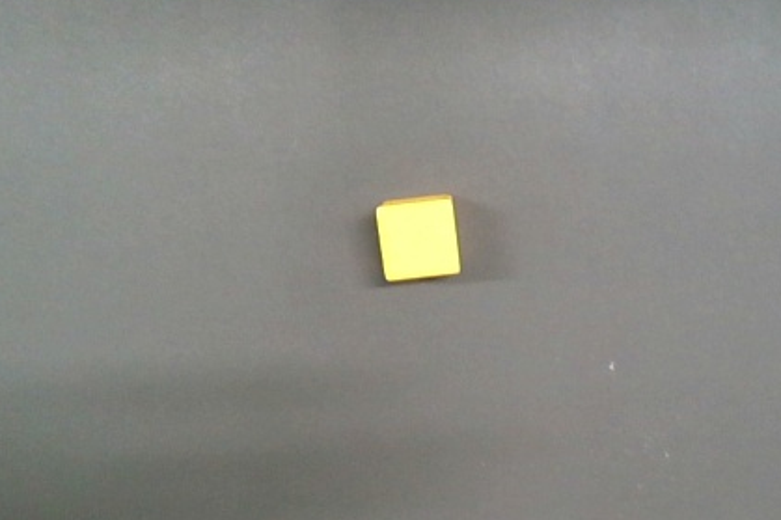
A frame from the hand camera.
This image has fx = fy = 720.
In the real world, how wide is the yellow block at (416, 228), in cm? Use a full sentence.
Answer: Edge to edge, the yellow block at (416, 228) spans 5.0 centimetres.
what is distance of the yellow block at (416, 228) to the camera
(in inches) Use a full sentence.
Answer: The estimated depth of the yellow block at (416, 228) from the camera is 18.9 inches.
